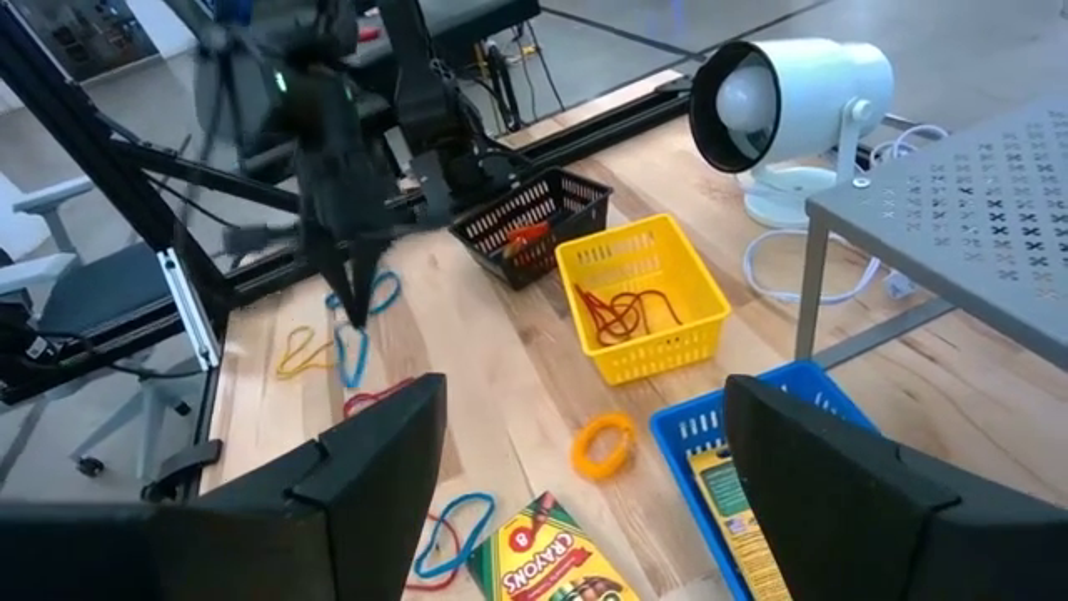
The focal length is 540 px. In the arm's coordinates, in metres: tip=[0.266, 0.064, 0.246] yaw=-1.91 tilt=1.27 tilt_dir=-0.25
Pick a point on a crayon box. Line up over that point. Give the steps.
Crayon box: at (539, 561)
Spot straight below the gripper: below the image
Gap right in the image ≈ -0.080 m
Gap up in the image ≈ 0.092 m
Image right, in the arm's axes = (cos(yaw), sin(yaw)) = (cos(-1.91), sin(-1.91)) = (-0.333, -0.943)
Image up, in the arm's axes = (-sin(yaw), cos(yaw)) = (0.943, -0.333)
Move = gap right · image right + gap up · image up = -0.080 · (-0.333, -0.943) + 0.092 · (0.943, -0.333) = (0.113, 0.045) m
New position = tip + move = (0.266, 0.064) + (0.113, 0.045) = (0.379, 0.109) m
Length of the move = √(0.113² + 0.045²) = 0.122 m
Lined up before the move (within 0.02 m)? 0.122 ≥ 0.02, so no
